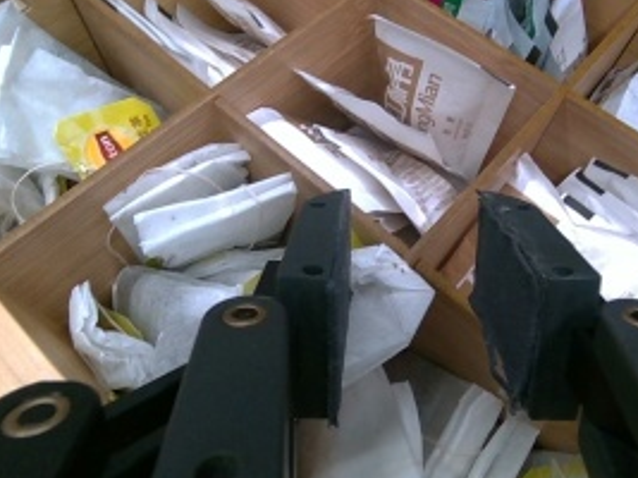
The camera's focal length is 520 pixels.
What's the distance to the white tea bag at (192,228) from the camera position? Measure in meters.
0.127 m
The white tea bag at (192,228) — real length? Measure in meters.
0.038 m
